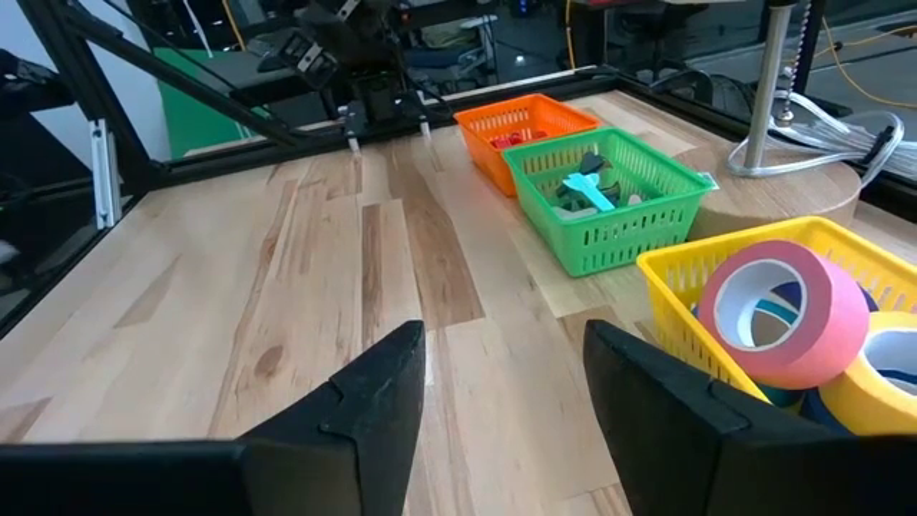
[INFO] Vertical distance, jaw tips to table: 5.4 inches.
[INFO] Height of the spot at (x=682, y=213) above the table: 1.6 inches.
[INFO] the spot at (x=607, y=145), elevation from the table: 1.7 inches.
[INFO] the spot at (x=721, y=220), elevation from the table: 1.1 inches.
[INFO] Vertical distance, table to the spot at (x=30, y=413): 0.0 inches.
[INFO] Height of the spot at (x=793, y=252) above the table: 3.5 inches.
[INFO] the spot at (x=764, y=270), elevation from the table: 2.9 inches.
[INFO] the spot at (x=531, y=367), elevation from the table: 0.0 inches.
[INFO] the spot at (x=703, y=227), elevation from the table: 0.7 inches.
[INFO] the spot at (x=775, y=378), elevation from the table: 2.1 inches.
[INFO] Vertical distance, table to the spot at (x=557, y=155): 1.7 inches.
